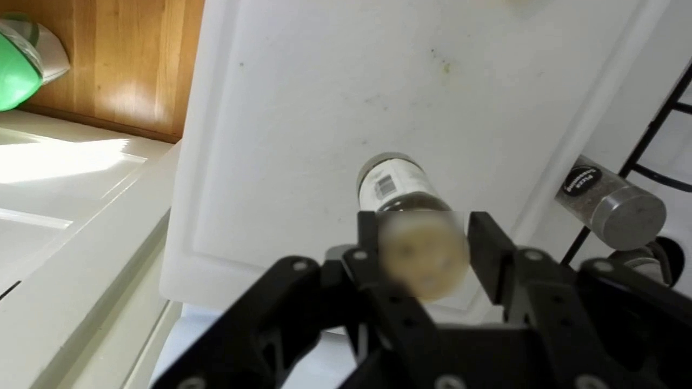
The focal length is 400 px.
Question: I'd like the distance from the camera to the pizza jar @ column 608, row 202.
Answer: 0.280 m

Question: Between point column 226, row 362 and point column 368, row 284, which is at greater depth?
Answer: point column 368, row 284

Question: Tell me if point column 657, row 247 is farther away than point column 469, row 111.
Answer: yes

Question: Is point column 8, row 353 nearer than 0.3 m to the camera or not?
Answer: no

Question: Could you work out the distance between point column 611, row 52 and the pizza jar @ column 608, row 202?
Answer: 0.105 m

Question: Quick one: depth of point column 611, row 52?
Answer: 0.274 m

